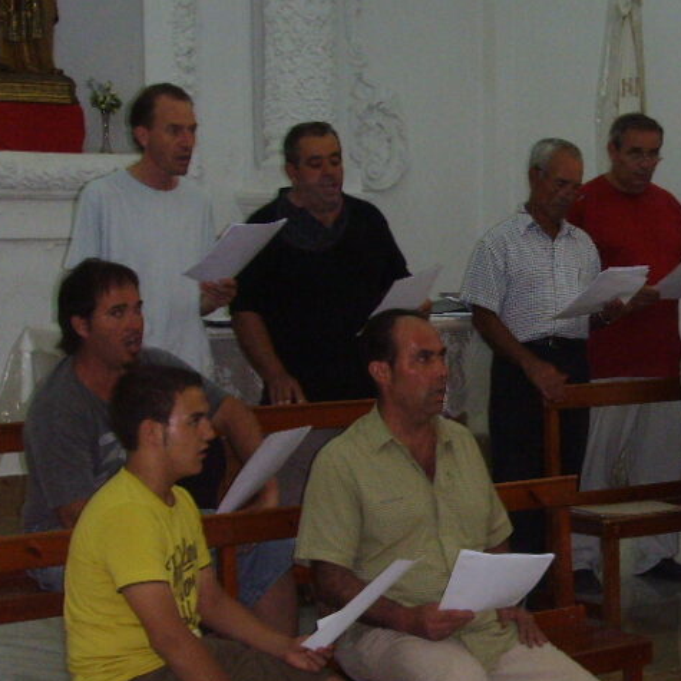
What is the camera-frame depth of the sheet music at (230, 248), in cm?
548.7
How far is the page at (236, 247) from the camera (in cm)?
548.7
